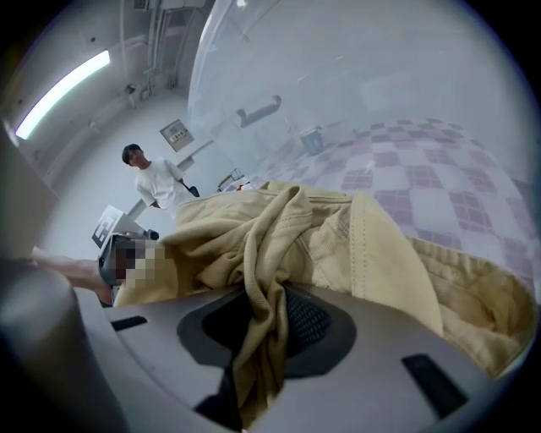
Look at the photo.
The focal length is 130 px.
Depth comparison between the point at column 225, row 181 and the point at column 314, row 214: which is farther?
point at column 225, row 181
I want to know how far the point at column 268, row 107 is from the point at column 271, row 271. Answer in centimetres. Number only.
45.9
What is the depth separation between the point at column 271, row 271 and the point at column 312, row 159, the farther of the two? Answer in centimetres. Number only.
37.8
Distance from the point at column 314, row 214 to the point at column 283, row 261? Answer in centimetres. Number only.
5.8
Camera-to-point at column 283, row 261 range? Answer in centimetres. Number only.
10.5
How far are the point at column 255, row 276 and the point at column 312, row 159 from each other? Answer in centimetres. Number only.
51.1
